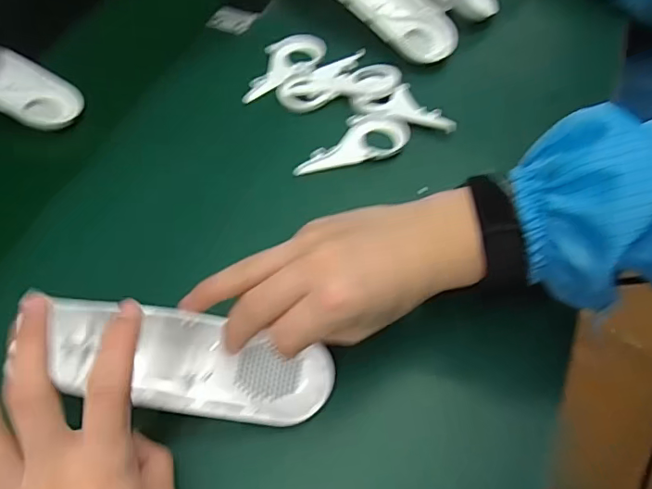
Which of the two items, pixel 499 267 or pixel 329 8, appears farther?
pixel 329 8

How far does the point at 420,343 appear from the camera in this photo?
1.087 feet

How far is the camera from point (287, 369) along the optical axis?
0.32 m

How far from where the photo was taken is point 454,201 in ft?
0.94

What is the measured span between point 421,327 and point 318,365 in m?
0.07

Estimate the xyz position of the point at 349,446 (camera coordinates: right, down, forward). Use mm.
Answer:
(15, 124, 320)

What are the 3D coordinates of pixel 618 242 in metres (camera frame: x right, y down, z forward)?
(0.135, -0.001, 0.240)

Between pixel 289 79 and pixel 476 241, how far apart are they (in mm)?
269

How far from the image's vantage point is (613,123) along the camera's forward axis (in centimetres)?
25.5

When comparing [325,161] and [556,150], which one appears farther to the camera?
[325,161]

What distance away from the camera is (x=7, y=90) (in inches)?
17.71

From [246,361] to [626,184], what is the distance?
22.5cm

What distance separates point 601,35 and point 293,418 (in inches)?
18.20

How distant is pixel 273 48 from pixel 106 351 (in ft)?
1.15

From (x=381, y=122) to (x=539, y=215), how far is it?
20.4cm

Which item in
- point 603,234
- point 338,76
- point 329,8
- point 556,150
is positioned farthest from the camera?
point 329,8

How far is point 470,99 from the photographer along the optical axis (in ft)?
1.54

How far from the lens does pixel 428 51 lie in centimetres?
47.5

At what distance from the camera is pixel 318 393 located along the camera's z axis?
0.31 meters

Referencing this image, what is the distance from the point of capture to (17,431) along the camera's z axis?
0.728ft

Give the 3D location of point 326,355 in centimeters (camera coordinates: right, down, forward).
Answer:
(0.0, 6.6, 31.2)

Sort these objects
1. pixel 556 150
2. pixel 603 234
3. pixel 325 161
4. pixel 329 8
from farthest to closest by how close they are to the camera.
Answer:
pixel 329 8
pixel 325 161
pixel 556 150
pixel 603 234
